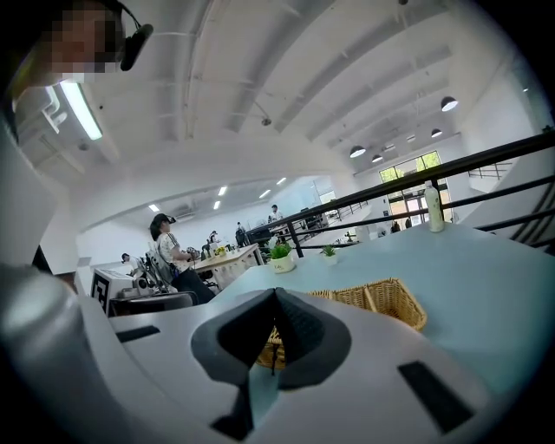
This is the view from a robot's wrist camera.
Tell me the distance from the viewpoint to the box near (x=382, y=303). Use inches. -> 7.8 inches
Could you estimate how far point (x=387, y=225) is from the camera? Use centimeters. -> 522.5 centimeters
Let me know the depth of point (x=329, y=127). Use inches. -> 141.6 inches
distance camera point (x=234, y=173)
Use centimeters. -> 292.3 centimeters
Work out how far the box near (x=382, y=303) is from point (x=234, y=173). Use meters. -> 3.284 meters
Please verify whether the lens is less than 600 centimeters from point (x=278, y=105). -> yes
